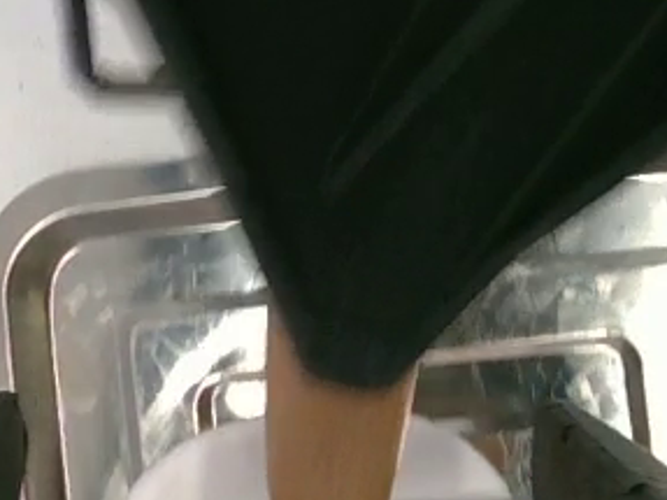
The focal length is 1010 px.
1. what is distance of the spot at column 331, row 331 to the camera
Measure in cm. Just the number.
11.2
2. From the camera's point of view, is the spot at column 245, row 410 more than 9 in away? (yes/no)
Yes.
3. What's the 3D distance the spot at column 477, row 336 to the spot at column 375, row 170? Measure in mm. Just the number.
206
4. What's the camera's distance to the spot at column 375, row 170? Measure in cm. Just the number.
9.9
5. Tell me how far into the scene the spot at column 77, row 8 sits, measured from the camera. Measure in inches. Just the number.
12.3
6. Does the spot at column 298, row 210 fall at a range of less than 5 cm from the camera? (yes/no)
No.
